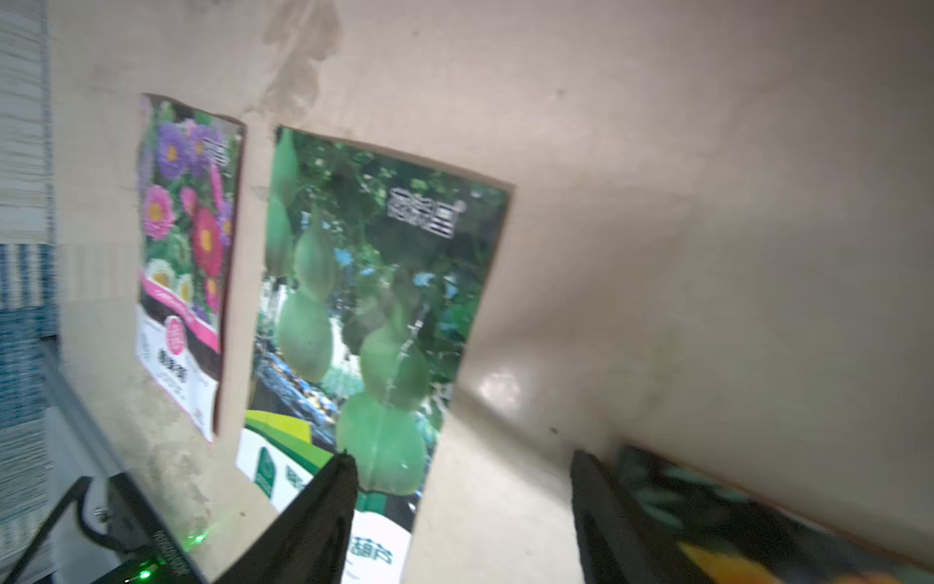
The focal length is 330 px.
Compute the displacement from the fingertips to the pink flower seed bag near (187, 253) in the end-effector frame.
1) left 16.5 centimetres, up 1.9 centimetres, forward 12.0 centimetres 2) right 16.5 centimetres, up 1.9 centimetres, forward 12.0 centimetres
=> 1
The green gourd seed bag near (365, 303): still ahead of the fingertips after they advance 10 centimetres in the direction they face?
1) No 2) Yes
=> 1
how about the green gourd seed bag near (365, 303), up or down from the gripper's centerline in the gripper cam?
1) down 2) up
=> 2
Right or left: which way to slide the gripper toward the green gourd seed bag near (365, 303)?
1) left 2) right
=> 1
